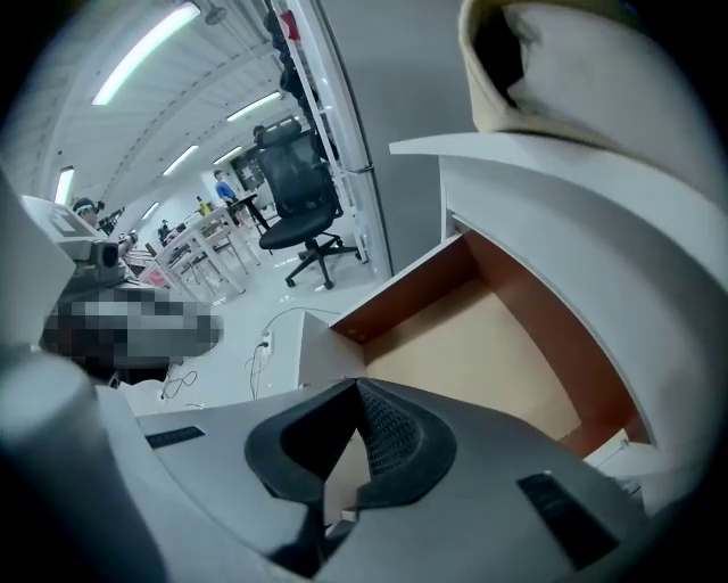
1. Of the spot at pixel <373, 338> and the drawer seen at <478, 342>, which lies nearer to the camera?
The drawer seen at <478, 342>, by the look of it.
2. How far does the spot at pixel <465, 329> lie from the point of view of this shot?
I'd say 0.246 metres.
3. Give me the depth of the spot at pixel <247, 362>.
I'd say 0.924 metres.
4. Checking: how far is the spot at pixel <472, 383> from my camera right now?
Depth: 0.201 metres.
5. Tell me the distance from the viewpoint to the spot at pixel <503, 312>.
The depth is 0.218 metres.
6. What is the depth value of the spot at pixel <480, 173>?
Roughly 0.118 metres.
